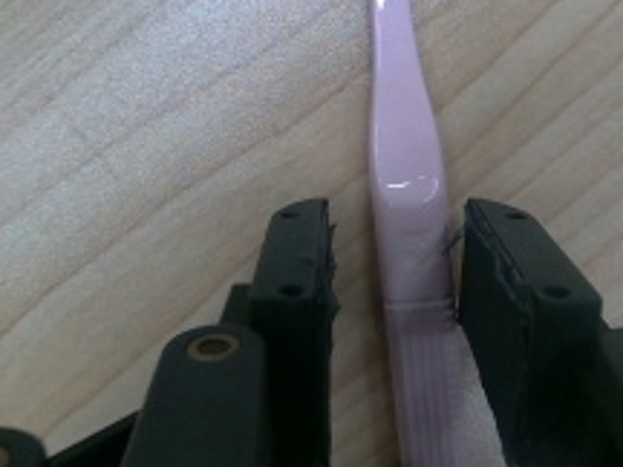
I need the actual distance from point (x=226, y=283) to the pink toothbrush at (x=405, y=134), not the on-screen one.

~41 millimetres.

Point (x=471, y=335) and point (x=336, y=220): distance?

~33 millimetres.

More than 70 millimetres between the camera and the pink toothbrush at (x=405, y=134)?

Yep.

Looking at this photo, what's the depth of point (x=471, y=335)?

~93 millimetres.

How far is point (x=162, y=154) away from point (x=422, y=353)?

~56 millimetres.

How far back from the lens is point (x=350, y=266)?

~113 millimetres.

